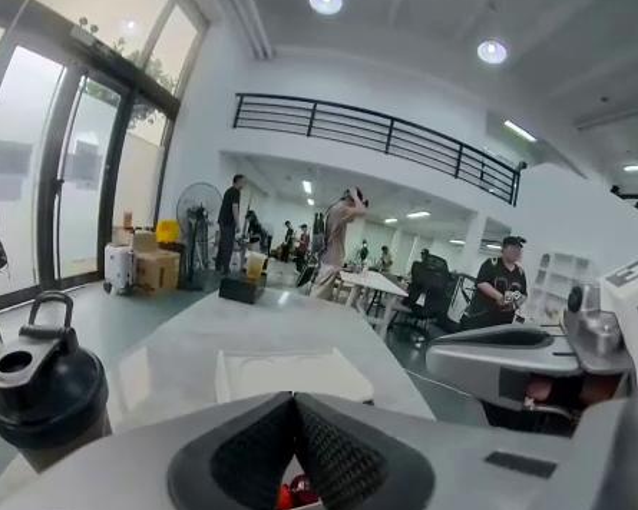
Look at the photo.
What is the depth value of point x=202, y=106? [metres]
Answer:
Close to 3.059 metres.
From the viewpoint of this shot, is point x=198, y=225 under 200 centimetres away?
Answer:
no
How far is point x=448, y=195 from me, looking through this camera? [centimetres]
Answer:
It's roughly 415.8 centimetres from the lens.
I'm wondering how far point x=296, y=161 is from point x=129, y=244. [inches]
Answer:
It comes to 129.1 inches.
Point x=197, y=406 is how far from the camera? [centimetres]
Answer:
That's 26.7 centimetres.
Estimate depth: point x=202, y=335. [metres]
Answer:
Looks like 0.482 metres.
